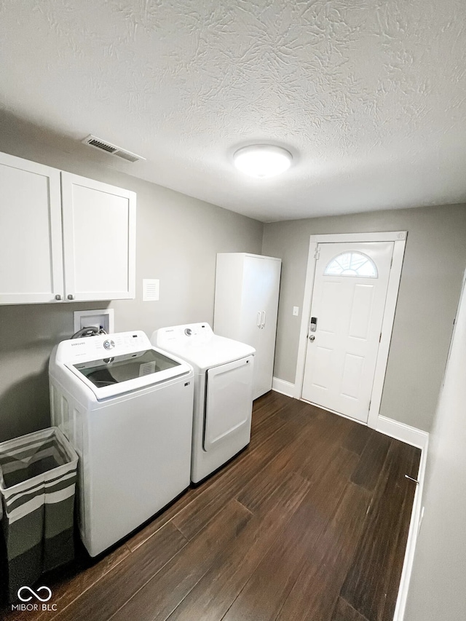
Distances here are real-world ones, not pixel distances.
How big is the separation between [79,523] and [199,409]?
0.92 m

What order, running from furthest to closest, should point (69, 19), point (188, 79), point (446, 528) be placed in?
point (188, 79)
point (69, 19)
point (446, 528)

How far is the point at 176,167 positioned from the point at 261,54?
44.9 inches

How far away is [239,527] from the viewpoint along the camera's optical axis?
1.63 metres

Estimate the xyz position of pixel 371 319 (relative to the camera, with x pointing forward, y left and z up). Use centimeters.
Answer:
(278, -153, -10)

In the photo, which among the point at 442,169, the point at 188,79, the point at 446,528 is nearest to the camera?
the point at 446,528

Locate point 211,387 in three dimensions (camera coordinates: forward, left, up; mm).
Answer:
(1880, 161, -577)

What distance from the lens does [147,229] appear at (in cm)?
224

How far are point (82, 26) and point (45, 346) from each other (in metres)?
1.71

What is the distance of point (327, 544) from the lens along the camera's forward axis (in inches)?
61.9

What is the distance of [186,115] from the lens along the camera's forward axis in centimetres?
123

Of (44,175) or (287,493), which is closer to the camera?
(44,175)

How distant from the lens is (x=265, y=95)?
3.46 feet

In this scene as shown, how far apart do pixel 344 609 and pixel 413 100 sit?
2.37 meters

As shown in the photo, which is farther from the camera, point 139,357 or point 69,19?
point 139,357

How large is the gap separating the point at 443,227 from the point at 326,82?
6.91 ft

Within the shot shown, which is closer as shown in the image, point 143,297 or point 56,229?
point 56,229

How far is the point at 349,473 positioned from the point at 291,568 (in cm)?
99

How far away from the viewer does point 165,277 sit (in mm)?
2445

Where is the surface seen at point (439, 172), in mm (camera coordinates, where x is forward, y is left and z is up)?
(1671, -1372, 920)

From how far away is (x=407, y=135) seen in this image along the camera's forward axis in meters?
1.27

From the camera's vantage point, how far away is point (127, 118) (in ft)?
4.19

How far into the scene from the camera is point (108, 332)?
81.2 inches
